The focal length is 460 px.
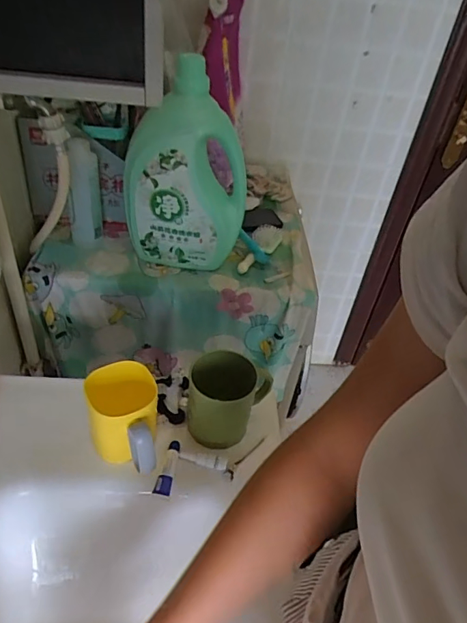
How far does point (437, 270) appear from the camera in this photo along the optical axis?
9.41 inches

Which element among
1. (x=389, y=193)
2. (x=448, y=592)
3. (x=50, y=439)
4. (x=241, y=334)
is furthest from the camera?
(x=389, y=193)

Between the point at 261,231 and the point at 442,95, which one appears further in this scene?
the point at 442,95

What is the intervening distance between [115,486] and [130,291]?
411 millimetres

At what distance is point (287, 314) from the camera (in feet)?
3.047

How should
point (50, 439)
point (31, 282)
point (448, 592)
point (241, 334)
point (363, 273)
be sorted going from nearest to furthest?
point (448, 592) → point (50, 439) → point (31, 282) → point (241, 334) → point (363, 273)

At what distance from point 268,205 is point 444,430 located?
999 millimetres

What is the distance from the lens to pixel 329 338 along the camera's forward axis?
1.868 m

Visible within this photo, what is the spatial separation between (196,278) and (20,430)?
433 mm

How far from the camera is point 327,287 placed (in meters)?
1.627

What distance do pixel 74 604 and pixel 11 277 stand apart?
21.96 inches

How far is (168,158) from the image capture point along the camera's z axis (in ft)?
2.562

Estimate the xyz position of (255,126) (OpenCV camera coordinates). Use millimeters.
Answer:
(57, -475, 1187)

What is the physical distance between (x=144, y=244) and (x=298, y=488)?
64.6 centimetres

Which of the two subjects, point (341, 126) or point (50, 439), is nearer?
point (50, 439)

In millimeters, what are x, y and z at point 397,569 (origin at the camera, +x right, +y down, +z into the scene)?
(66, 104, 188)

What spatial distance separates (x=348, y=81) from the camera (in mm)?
1180

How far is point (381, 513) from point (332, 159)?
1.274m

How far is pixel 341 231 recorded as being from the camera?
1510mm

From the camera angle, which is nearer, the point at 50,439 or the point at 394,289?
the point at 50,439

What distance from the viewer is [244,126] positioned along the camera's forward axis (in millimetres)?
1163

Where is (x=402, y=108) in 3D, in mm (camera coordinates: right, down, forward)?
(451, -542, 1237)

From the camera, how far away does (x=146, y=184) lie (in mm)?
815
